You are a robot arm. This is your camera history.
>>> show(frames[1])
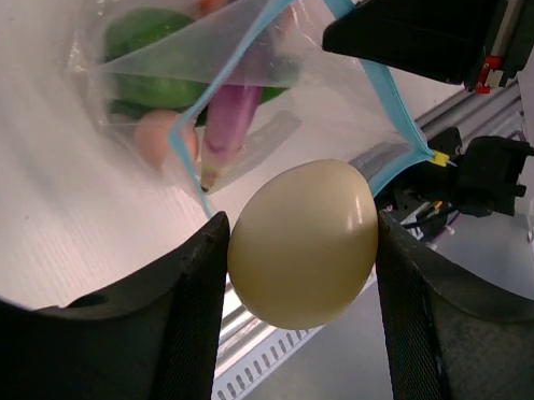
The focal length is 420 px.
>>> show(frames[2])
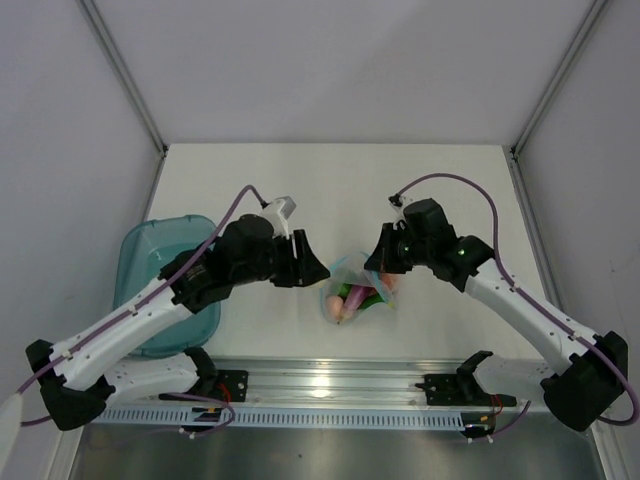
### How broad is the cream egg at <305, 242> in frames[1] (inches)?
Approximately 1.9 inches

